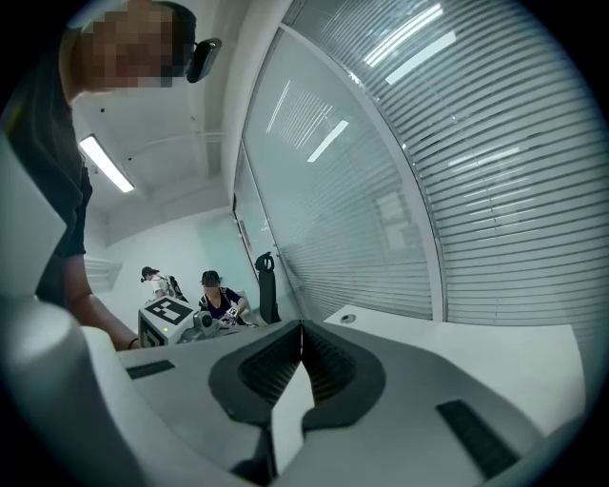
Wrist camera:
the spot at (227, 252) camera distance:
269 cm
the spot at (213, 130)–the spot at (227, 252) distance:
228 cm
the spot at (228, 264) depth (from camera):
266 cm
deeper of the spot at (213, 130) and the spot at (227, 197):
The spot at (227, 197)
